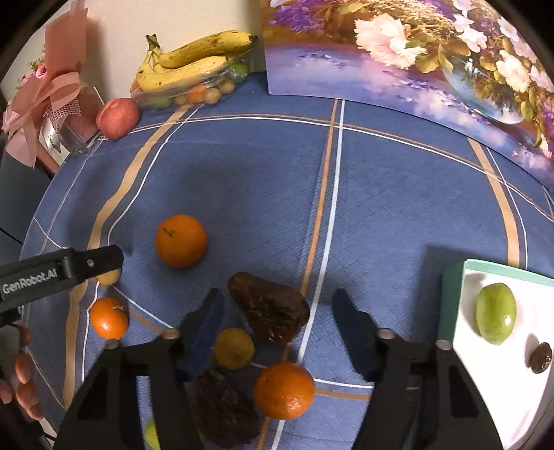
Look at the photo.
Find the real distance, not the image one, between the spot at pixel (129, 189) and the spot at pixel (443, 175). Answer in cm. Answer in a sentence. The distance of the spot at pixel (129, 189) from the spot at pixel (443, 175) is about 33.7 cm.
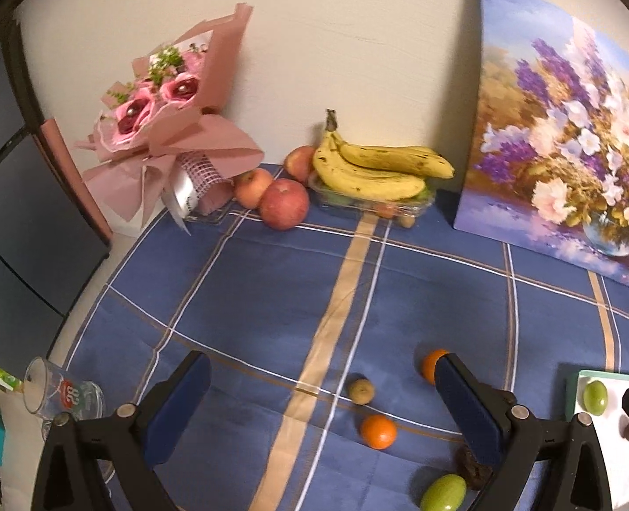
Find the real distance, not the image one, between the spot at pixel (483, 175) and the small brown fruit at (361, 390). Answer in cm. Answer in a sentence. The distance of the spot at pixel (483, 175) from the small brown fruit at (361, 390) is about 32.4 cm.
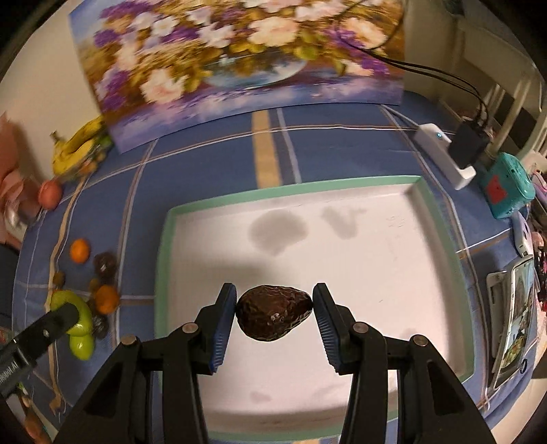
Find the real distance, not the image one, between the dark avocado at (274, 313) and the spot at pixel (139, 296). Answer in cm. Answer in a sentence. The distance of the dark avocado at (274, 313) from the spot at pixel (139, 296) is about 18.7 cm.
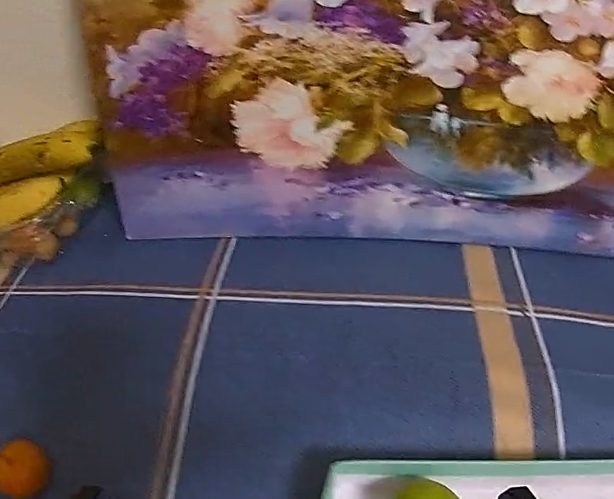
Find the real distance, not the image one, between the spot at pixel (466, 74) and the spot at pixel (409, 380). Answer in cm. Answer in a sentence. The distance of the spot at pixel (466, 74) from the spot at pixel (409, 380) is about 22.2 cm.
